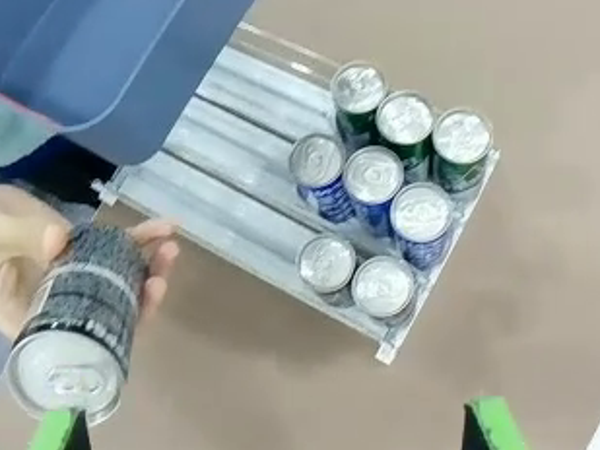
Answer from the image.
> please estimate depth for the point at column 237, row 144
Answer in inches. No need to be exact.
I'd estimate 31 in.
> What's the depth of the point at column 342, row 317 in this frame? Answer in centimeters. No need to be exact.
Somewhere near 70 cm.
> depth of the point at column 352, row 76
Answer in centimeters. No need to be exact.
It's roughly 62 cm from the lens.
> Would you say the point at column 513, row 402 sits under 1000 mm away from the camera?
yes
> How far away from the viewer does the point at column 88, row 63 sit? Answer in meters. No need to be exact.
I'd say 0.57 m.
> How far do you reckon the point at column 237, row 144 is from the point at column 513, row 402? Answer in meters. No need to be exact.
Around 0.41 m, point to point.
